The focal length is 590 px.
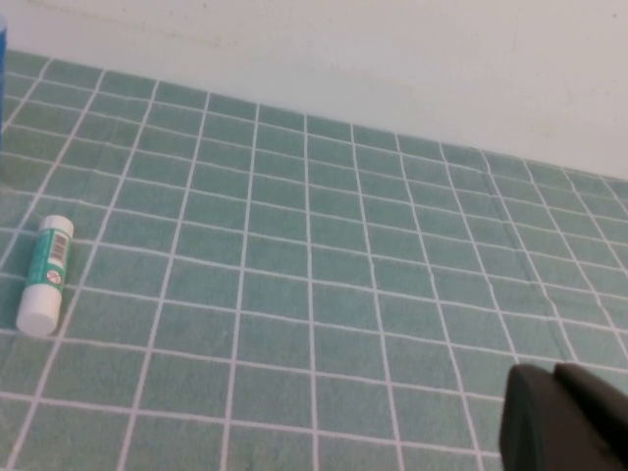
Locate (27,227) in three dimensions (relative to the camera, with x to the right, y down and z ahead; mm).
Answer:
(-182, -11, 390)

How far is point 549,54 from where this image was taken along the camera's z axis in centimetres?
59.2

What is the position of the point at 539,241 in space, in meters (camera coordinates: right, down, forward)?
(0.213, -0.002, 0.547)

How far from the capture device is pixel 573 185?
2.138ft

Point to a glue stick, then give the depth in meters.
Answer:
(44, 278), 0.335 meters

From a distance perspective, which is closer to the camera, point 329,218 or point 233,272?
point 233,272

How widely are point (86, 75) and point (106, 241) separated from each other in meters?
0.24

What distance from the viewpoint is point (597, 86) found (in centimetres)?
61.5

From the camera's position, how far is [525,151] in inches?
26.04

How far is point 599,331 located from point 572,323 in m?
0.02

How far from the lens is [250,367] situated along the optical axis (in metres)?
0.35

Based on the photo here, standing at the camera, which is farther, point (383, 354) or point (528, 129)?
point (528, 129)

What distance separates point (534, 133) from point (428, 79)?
0.458 ft

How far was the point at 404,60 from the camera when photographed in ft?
1.93

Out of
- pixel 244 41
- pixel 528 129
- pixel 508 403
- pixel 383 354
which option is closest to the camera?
pixel 508 403

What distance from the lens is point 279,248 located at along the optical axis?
1.445ft

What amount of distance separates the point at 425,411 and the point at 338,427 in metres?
0.06

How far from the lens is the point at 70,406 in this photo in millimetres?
303
